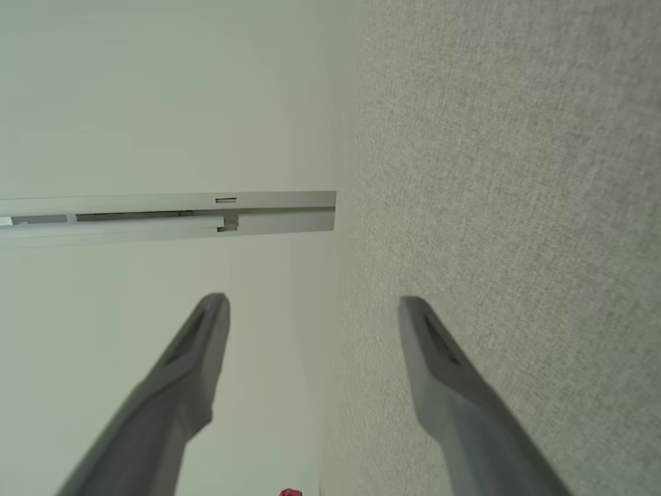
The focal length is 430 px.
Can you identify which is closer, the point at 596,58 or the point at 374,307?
the point at 596,58

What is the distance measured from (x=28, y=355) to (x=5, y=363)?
1.95 inches

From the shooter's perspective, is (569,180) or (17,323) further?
(17,323)

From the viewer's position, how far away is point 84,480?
58 mm

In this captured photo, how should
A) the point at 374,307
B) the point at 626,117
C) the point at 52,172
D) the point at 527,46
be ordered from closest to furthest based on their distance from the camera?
1. the point at 626,117
2. the point at 527,46
3. the point at 374,307
4. the point at 52,172

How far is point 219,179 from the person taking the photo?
0.723 m

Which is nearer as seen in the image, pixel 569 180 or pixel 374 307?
pixel 569 180

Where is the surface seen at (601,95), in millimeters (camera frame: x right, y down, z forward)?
(73, -41, 123)

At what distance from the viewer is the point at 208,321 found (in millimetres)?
94

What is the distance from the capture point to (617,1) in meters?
0.117

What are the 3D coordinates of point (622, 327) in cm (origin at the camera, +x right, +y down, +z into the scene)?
(7.9, 2.2, 12.1)

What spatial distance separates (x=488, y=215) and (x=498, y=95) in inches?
1.73

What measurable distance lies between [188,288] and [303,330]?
253mm

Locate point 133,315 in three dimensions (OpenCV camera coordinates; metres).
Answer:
(-0.378, 0.129, 0.801)

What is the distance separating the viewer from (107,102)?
2.091 ft

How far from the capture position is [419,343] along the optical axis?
0.304 feet

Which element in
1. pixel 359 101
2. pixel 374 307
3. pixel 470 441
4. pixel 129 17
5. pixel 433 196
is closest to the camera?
pixel 470 441

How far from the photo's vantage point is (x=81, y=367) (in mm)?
826

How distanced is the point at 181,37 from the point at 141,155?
7.41 inches

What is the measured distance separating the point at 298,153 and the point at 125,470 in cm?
69.6

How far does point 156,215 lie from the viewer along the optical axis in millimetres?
745

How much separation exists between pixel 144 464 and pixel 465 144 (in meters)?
0.169

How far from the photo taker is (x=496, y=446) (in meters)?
0.069
